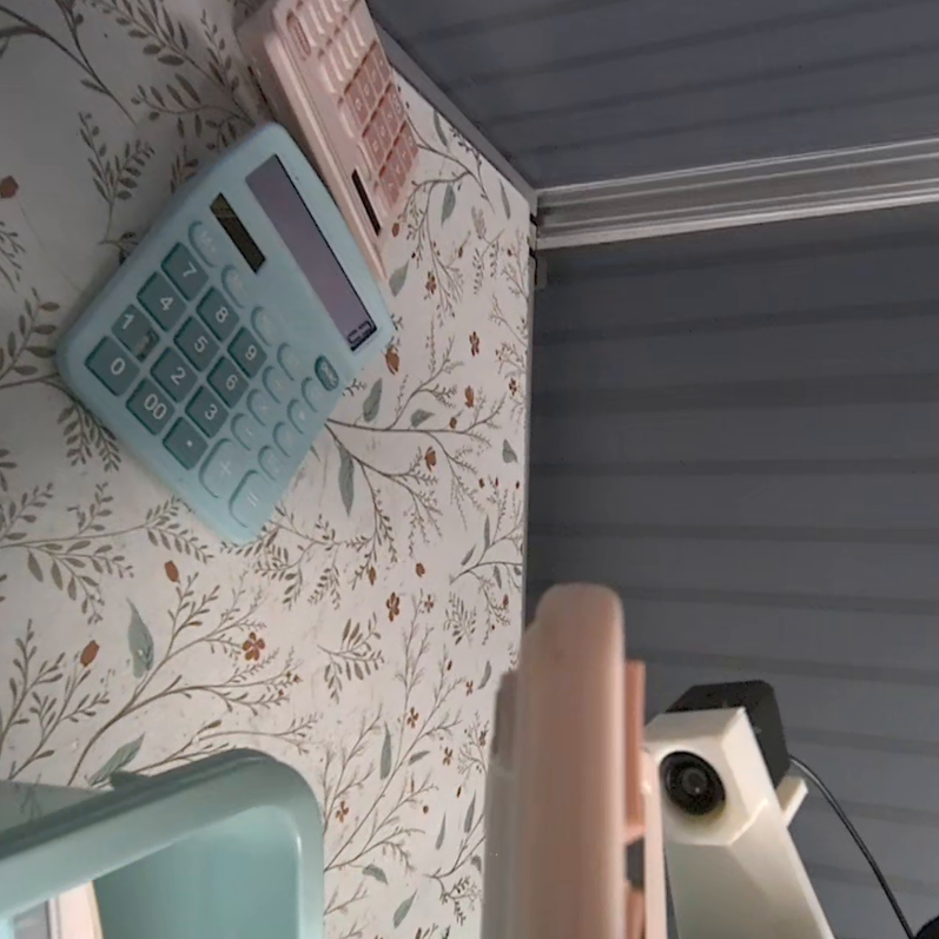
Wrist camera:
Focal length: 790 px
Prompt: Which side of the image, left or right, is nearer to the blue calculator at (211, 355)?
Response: left

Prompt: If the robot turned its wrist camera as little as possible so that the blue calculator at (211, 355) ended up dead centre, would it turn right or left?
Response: left

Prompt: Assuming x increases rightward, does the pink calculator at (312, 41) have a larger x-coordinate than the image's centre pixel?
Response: no

